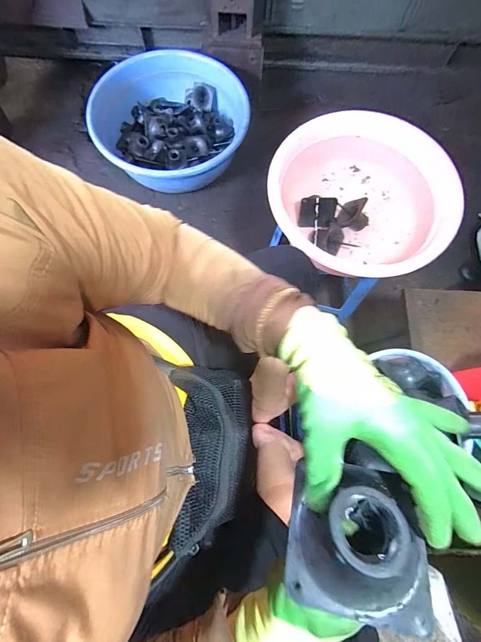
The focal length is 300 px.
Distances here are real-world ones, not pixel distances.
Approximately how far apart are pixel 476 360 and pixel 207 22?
5.724 feet

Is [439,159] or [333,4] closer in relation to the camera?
[439,159]

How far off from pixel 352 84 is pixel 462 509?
199.6 cm

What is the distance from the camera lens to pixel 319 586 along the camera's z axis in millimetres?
199

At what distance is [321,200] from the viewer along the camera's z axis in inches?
28.94

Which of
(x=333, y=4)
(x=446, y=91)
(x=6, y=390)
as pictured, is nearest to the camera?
(x=6, y=390)

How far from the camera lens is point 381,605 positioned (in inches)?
7.42

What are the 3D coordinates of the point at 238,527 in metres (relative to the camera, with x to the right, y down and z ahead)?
(-0.003, 0.311, 0.451)

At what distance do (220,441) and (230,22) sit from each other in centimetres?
171.4

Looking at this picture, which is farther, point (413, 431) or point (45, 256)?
point (413, 431)

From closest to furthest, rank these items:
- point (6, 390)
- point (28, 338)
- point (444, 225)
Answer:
point (6, 390) → point (28, 338) → point (444, 225)

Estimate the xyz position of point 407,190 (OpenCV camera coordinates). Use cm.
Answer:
(44.1, -34.5, 79.2)

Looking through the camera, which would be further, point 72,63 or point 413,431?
point 72,63

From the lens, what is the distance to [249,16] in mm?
1219

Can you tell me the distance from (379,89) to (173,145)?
117.4 centimetres

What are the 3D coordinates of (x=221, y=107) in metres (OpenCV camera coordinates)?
(-0.088, -0.996, 1.401)

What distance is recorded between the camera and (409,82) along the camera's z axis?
60.23 inches

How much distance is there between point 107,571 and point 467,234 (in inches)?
66.78

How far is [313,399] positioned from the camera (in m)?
0.219

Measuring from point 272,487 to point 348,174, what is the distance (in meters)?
0.794

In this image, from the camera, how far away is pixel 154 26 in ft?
4.621

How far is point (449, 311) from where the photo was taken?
29.63 inches

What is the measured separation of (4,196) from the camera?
5.46 inches
